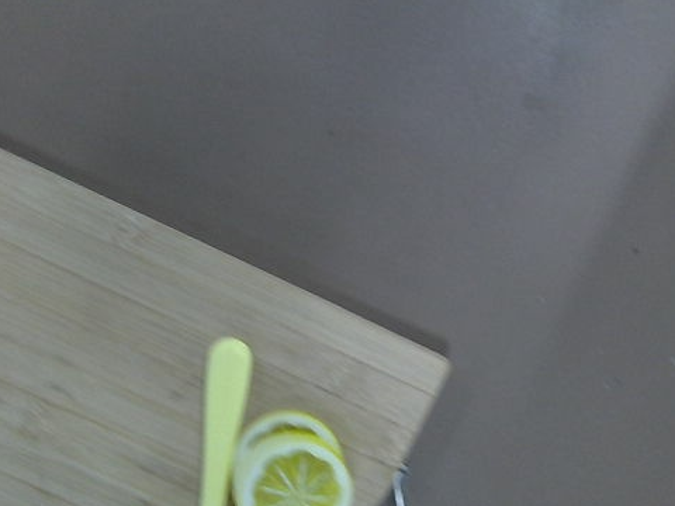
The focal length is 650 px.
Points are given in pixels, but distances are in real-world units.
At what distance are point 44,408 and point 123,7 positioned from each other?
217 millimetres

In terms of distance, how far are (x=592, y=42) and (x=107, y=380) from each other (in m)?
0.32

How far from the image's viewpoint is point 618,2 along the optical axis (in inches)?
13.87

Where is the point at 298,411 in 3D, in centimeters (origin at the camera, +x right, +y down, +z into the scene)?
(-2.0, 8.4, 34.4)

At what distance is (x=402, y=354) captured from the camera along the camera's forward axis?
34.4 centimetres

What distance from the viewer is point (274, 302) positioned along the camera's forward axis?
1.132 feet

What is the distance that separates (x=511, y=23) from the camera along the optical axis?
35.4 centimetres

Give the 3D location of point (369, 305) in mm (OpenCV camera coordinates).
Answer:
(18, 29, 360)

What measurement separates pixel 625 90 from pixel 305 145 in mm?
180

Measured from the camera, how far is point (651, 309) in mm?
357

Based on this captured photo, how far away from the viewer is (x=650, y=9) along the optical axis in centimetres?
35.2

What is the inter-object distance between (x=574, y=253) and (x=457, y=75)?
0.12 m

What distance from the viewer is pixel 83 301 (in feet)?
1.14

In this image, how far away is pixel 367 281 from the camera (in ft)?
1.18

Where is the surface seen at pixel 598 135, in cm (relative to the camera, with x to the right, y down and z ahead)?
(14.5, -6.6, 35.5)

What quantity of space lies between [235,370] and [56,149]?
15.4 centimetres

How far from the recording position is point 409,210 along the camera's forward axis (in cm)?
35.8

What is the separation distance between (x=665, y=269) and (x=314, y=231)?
19.9 centimetres
